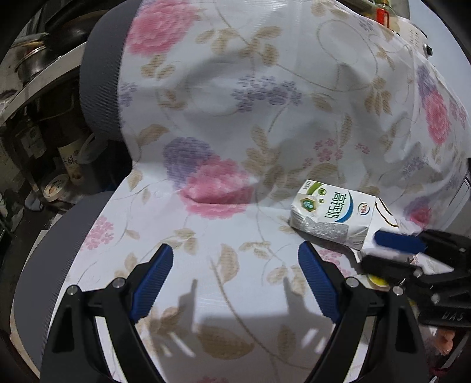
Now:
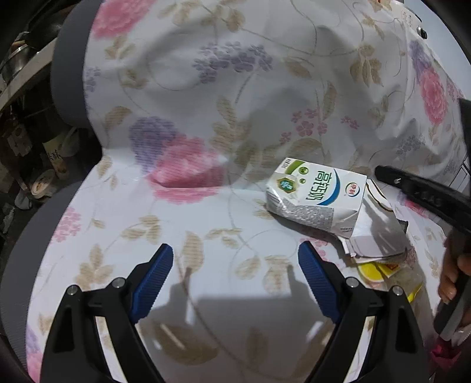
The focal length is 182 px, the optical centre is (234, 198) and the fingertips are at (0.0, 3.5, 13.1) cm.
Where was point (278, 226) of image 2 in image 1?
[300, 240]
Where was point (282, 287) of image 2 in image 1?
[306, 290]
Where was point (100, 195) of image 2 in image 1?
[132, 207]
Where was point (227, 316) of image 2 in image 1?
[260, 316]
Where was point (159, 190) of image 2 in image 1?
[191, 205]
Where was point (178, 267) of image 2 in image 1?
[216, 275]
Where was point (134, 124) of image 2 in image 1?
[170, 142]
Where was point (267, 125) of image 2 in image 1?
[293, 152]
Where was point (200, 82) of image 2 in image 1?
[237, 111]
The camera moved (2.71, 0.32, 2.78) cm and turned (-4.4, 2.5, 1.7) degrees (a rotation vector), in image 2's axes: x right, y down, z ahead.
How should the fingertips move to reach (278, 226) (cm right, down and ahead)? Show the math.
Match in image 1: (300, 240)
Lens distortion: too large to triangulate
Estimated depth ≈ 19.1 cm
Right of the camera ≈ 4.7 cm
Down from the camera ≈ 3.1 cm
Offset = (right, down, depth) − fingertips = (4.7, 3.1, 19.1) − (0.0, 3.5, 13.1) = (4.7, -0.4, 6.0) cm
Between the fingers? no
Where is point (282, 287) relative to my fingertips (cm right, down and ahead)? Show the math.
Match in image 1: (306, 290)
Lens distortion: too large to triangulate
Estimated depth ≈ 13.9 cm
Right of the camera ≈ 4.1 cm
Down from the camera ≈ 7.7 cm
Offset = (right, down, depth) − fingertips = (4.1, 7.7, 13.9) − (0.0, 3.5, 13.1) = (4.1, 4.2, 0.8) cm
Between the fingers? no
